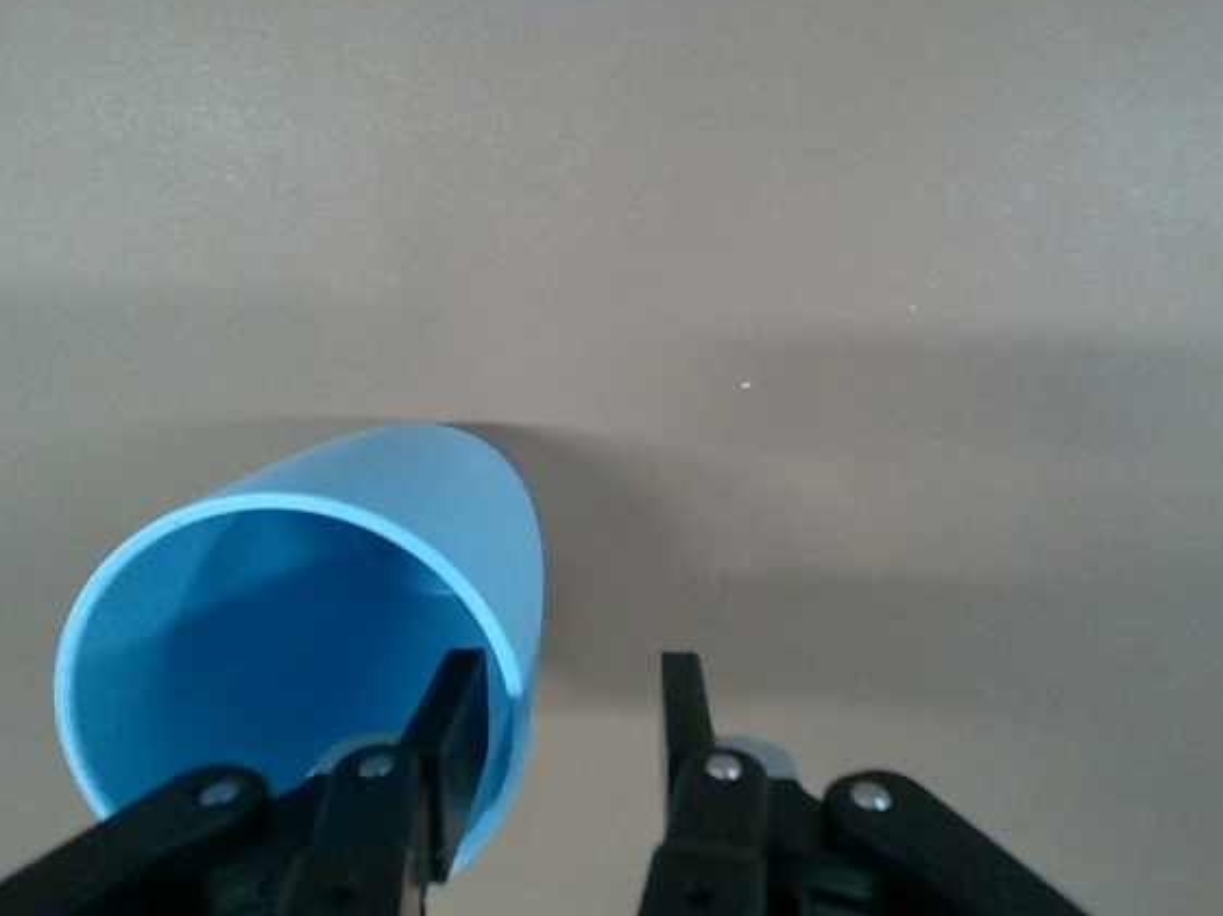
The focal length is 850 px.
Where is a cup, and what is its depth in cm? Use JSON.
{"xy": [275, 622], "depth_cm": 20.2}
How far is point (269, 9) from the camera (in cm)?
21.8
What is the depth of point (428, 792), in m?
0.122
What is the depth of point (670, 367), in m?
0.232
